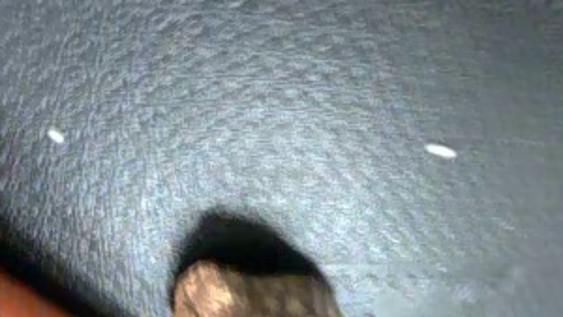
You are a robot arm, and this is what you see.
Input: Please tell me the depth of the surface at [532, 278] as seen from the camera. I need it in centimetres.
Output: 19.6
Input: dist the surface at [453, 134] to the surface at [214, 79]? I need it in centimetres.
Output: 6.1
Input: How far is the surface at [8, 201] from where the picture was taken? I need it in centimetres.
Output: 12.4
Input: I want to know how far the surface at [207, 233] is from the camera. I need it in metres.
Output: 0.145
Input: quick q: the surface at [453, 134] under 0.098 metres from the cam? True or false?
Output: false
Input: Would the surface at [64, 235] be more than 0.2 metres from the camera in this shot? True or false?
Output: false
